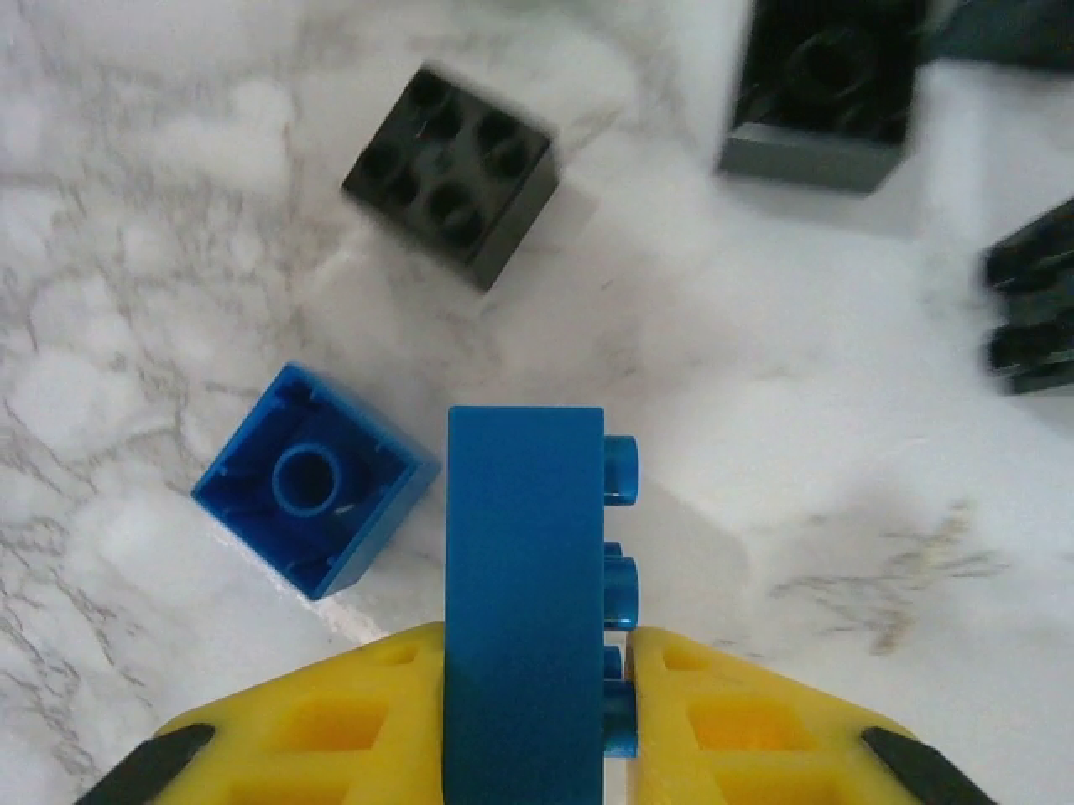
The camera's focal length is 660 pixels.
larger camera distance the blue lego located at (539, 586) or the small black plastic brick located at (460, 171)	The small black plastic brick.
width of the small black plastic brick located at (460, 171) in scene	1.4 in.
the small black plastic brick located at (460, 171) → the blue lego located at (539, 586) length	3.3 in.
